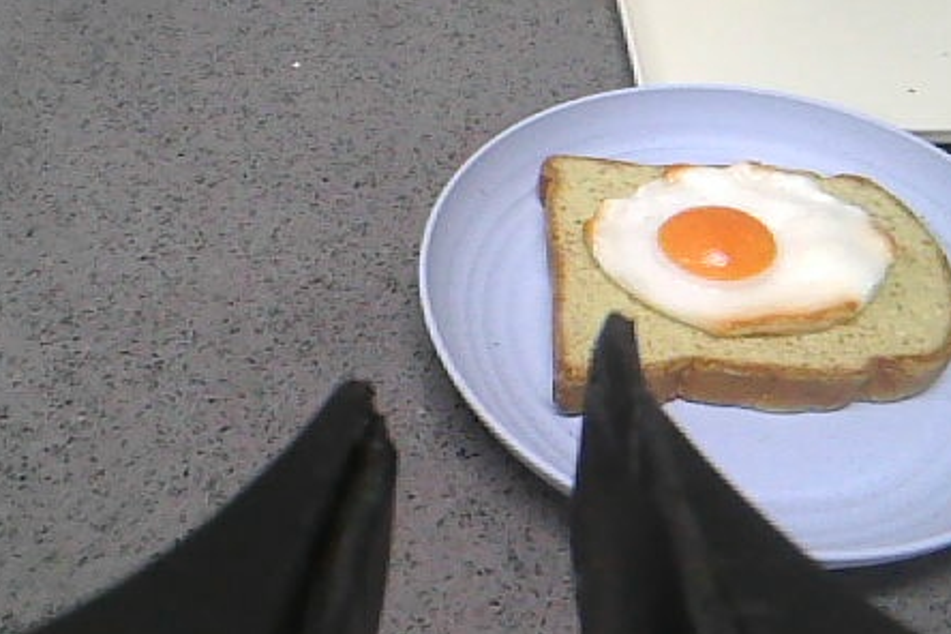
the fried egg, width
Answer:
I'd put it at 0.105 m.
What's the depth to the plate at 870,482?
Answer:
I'd estimate 0.329 m.
